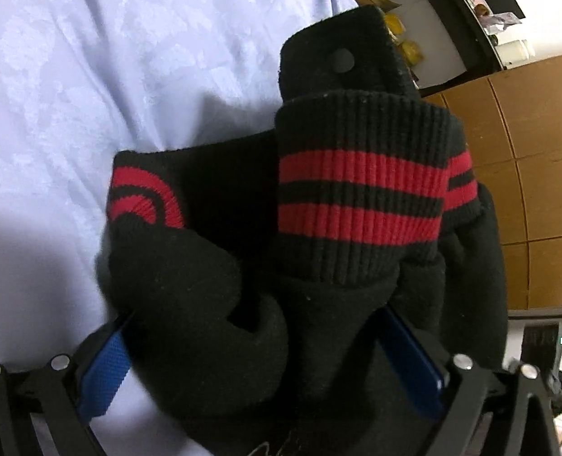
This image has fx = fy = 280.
(1) Does pixel (115, 382) sit beyond the 3.1cm mark from the camera?
Solution: Yep.
(2) Camera distance of the black jacket at (352, 309)?
Solution: 9cm.
(3) From the viewpoint of this shot, is pixel (307, 111) under 6cm away?
Solution: Nope.
